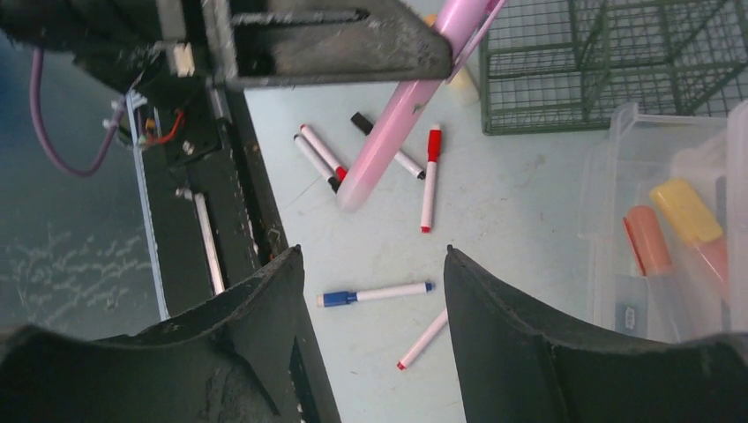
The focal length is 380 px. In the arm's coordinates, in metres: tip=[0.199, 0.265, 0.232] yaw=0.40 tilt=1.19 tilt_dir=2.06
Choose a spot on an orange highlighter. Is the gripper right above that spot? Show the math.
Orange highlighter: at (639, 220)
Where the gripper would land: (427, 295)
Offset right in the image ≈ 0.150 m
Offset up in the image ≈ 0.039 m
Image right, in the arm's axes = (cos(yaw), sin(yaw)) = (cos(0.40), sin(0.40)) = (0.921, 0.389)
Image up, in the arm's axes = (-sin(yaw), cos(yaw)) = (-0.389, 0.921)
Move = offset right × image right + offset up × image up = 0.150 × (0.921, 0.389) + 0.039 × (-0.389, 0.921) = (0.123, 0.094) m
Target = tip + move = (0.199, 0.265) + (0.123, 0.094) = (0.322, 0.359) m
Length of the move = √(0.123² + 0.094²) = 0.155 m
Lined up (within 0.02 m)? 0.155 ≥ 0.02, so no
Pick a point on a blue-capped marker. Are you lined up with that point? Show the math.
Blue-capped marker: at (344, 297)
Where the gripper would land: (427, 295)
Offset right in the image ≈ -0.079 m
Offset up in the image ≈ -0.001 m
Image right, in the arm's axes = (cos(yaw), sin(yaw)) = (cos(0.40), sin(0.40)) = (0.921, 0.389)
Image up, in the arm's axes = (-sin(yaw), cos(yaw)) = (-0.389, 0.921)
Move = offset right × image right + offset up × image up = -0.079 × (0.921, 0.389) + (-0.001) × (-0.389, 0.921) = (-0.072, -0.032) m
Target = tip + move = (0.199, 0.265) + (-0.072, -0.032) = (0.127, 0.233) m
Length of the move = √((-0.072)² + (-0.032)²) = 0.079 m
Lined up (within 0.02 m)? 0.079 ≥ 0.02, so no
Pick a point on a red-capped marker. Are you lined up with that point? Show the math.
Red-capped marker: at (435, 136)
Where the gripper would land: (427, 295)
Offset right in the image ≈ 0.015 m
Offset up in the image ≈ 0.156 m
Image right, in the arm's axes = (cos(yaw), sin(yaw)) = (cos(0.40), sin(0.40)) = (0.921, 0.389)
Image up, in the arm's axes = (-sin(yaw), cos(yaw)) = (-0.389, 0.921)
Move = offset right × image right + offset up × image up = 0.015 × (0.921, 0.389) + 0.156 × (-0.389, 0.921) = (-0.047, 0.150) m
Target = tip + move = (0.199, 0.265) + (-0.047, 0.150) = (0.152, 0.415) m
Length of the move = √((-0.047)² + 0.150²) = 0.157 m
Lined up (within 0.02 m)? 0.157 ≥ 0.02, so no
